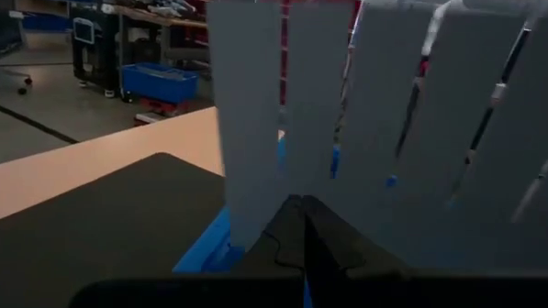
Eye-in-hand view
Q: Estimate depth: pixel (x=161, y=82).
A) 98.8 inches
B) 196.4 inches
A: A)
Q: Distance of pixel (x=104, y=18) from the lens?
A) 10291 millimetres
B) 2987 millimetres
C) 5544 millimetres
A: B)
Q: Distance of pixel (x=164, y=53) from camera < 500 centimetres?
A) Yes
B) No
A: A)
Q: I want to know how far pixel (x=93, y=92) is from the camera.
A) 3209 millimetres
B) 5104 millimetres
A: A)
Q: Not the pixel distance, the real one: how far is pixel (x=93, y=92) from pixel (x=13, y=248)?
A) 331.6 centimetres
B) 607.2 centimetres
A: A)
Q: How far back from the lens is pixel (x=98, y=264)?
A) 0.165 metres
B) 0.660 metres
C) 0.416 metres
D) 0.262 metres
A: C)
